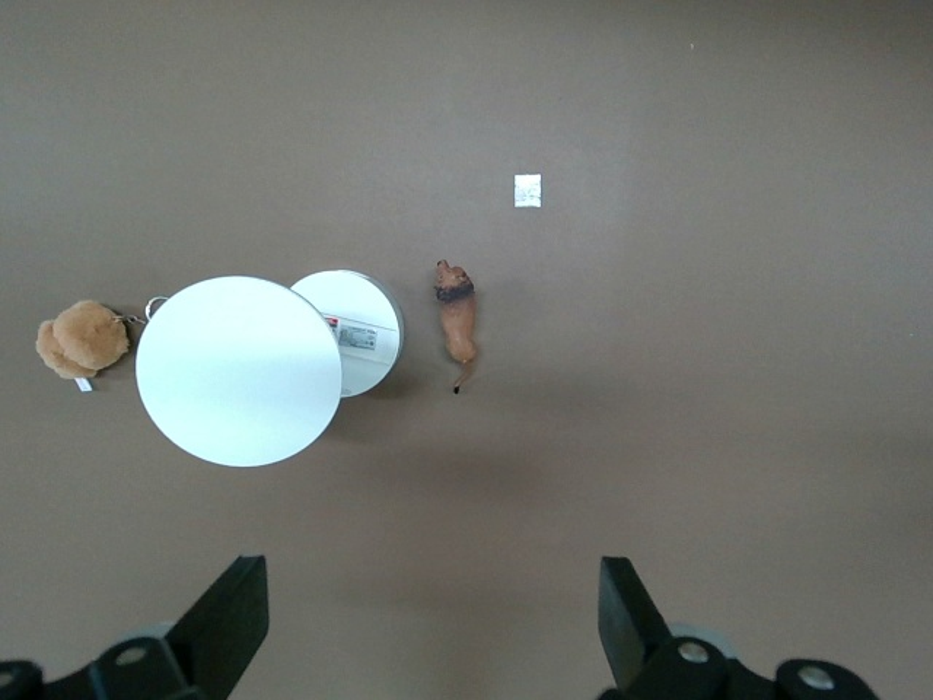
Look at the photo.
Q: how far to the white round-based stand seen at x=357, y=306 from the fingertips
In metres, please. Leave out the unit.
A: 0.379
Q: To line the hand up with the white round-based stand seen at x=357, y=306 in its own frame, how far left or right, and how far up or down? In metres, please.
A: left by 0.094, then up by 0.076
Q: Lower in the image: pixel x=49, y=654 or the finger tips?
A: pixel x=49, y=654
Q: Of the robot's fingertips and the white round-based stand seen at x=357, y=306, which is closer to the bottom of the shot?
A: the robot's fingertips
